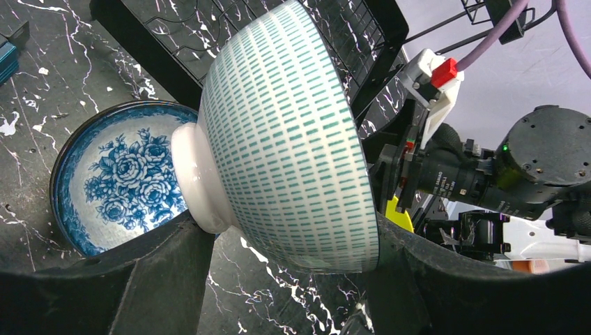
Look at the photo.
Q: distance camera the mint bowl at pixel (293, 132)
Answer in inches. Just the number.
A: 3.2
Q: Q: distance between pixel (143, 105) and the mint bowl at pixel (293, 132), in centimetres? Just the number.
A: 15.2
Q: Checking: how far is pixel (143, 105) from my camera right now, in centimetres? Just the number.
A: 19.5
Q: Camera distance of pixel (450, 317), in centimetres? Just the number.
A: 6.2
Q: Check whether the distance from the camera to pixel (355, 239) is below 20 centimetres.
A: yes
